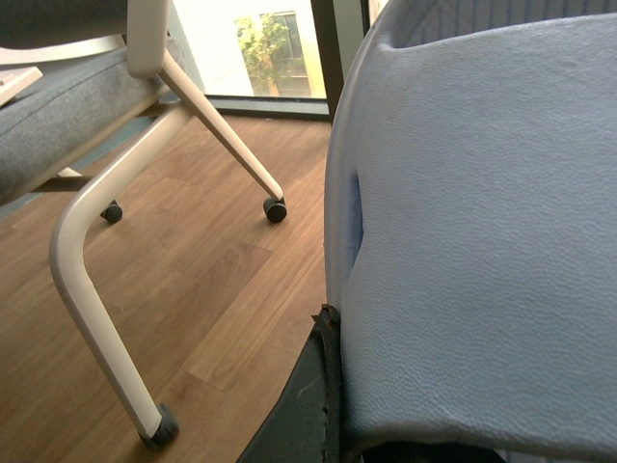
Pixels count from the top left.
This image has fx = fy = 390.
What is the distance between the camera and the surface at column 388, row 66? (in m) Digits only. 0.089
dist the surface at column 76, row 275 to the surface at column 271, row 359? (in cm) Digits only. 31.9
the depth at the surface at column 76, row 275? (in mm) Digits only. 449
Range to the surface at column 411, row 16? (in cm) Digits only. 10.5
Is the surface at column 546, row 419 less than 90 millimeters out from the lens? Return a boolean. true
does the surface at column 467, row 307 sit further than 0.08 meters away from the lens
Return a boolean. false
